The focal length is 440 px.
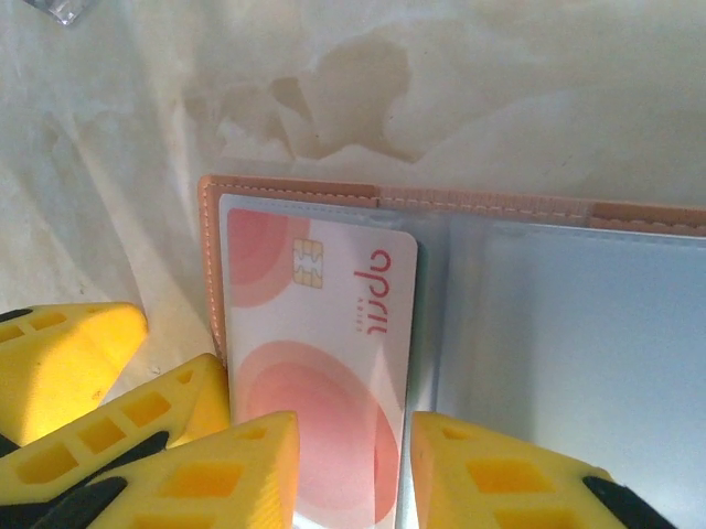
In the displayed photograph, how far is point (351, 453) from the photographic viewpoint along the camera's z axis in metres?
0.104

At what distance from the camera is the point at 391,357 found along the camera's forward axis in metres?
0.093

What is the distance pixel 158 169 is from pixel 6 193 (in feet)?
0.433

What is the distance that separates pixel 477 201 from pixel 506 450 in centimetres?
4.8

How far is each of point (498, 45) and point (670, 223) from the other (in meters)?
0.045

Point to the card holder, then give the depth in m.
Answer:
(485, 201), 0.089 m

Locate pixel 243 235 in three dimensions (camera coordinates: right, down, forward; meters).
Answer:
(-0.028, -0.009, 0.110)

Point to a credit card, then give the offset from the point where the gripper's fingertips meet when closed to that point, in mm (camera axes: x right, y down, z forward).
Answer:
[320, 331], offset (-8, -21, 8)

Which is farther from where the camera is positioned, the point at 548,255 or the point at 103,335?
the point at 103,335

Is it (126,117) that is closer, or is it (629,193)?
(629,193)

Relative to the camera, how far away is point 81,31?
15.7 cm

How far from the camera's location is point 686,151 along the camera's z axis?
0.070m

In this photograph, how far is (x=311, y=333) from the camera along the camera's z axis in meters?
0.103

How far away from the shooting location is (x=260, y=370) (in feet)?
0.379

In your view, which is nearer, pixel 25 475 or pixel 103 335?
pixel 25 475

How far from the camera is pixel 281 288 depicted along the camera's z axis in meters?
0.105

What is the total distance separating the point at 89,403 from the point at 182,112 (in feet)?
0.364

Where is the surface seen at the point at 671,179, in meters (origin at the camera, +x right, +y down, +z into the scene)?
(0.053, -0.015, 0.072)

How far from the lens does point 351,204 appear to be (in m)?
0.107
